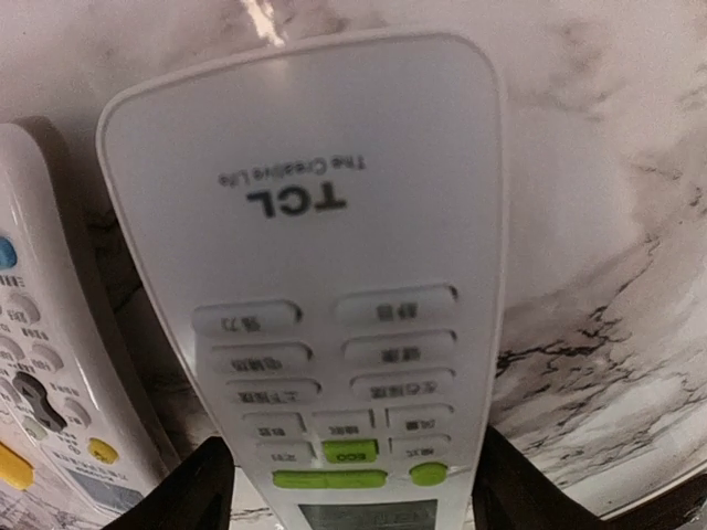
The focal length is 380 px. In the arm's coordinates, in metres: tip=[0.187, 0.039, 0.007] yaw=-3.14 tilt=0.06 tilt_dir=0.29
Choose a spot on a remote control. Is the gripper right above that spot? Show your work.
Remote control: pixel (307, 195)
Going straight down, the gripper lands at: (353, 452)
Gap right in the image ≈ -0.006 m
Gap up in the image ≈ 0.074 m
Image right, in the arm's axes = (cos(yaw), sin(yaw)) = (cos(-3.14), sin(-3.14)) = (-1.000, -0.002)
Image up, in the arm's axes = (-sin(yaw), cos(yaw)) = (0.002, -1.000)
Move = gap right * image right + gap up * image up = -0.006 * (-1.000, -0.002) + 0.074 * (0.002, -1.000) = (0.006, -0.074) m
New position = tip + move = (0.187, 0.039) + (0.006, -0.074) = (0.193, -0.035) m
Distance to move = sqrt(0.006^2 + (-0.074)^2) = 0.074 m
Lined up (within 0.02 m)? 0.074 >= 0.02, so no
